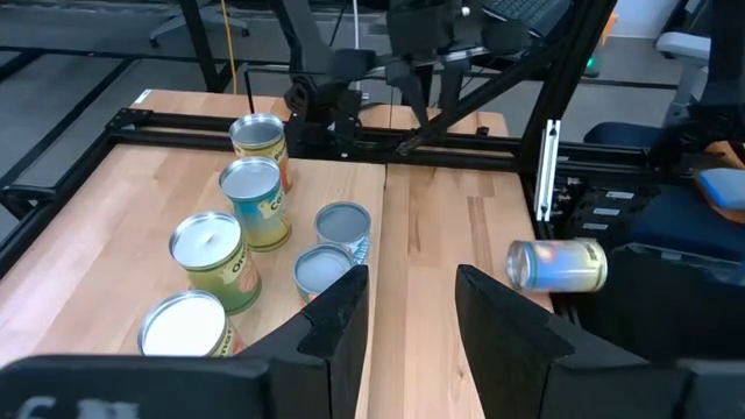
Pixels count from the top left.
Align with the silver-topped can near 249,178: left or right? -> left
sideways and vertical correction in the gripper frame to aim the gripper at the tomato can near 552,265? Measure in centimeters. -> 20.2 to the right / 15.9 down
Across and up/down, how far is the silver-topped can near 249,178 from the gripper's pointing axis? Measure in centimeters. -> 15.3 to the left / 5.2 down
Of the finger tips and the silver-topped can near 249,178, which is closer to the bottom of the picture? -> the finger tips
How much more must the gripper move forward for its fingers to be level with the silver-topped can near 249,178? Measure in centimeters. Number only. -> 31.2
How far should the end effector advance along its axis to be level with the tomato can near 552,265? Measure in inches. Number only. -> 12.2
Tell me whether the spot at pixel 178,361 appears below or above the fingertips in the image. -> below
